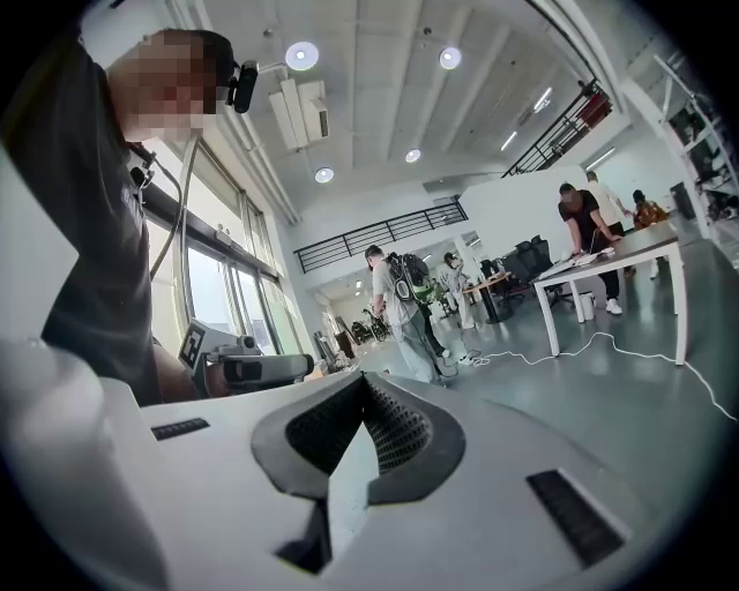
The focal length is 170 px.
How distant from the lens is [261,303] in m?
2.698

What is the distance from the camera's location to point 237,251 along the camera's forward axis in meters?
2.225

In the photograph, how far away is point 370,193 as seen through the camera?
567.8cm

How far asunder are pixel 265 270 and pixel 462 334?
13.531ft

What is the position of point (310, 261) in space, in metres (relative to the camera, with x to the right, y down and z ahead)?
(-1.743, -0.828, 5.195)

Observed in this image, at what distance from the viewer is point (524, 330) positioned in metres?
1.939

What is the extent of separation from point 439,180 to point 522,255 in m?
5.477

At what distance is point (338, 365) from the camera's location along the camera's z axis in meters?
4.249

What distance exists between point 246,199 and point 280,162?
5.504ft

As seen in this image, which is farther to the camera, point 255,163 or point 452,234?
point 452,234

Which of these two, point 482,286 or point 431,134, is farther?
point 431,134

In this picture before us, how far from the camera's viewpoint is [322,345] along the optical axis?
4041mm

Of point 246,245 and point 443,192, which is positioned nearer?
point 246,245

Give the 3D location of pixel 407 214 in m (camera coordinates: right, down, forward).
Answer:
(1.382, -2.555, 5.663)

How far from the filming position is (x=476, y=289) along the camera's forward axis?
2.809 m

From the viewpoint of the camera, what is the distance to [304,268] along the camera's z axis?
16.866ft

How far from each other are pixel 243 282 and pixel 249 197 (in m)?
2.386

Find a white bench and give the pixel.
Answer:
(612,249)
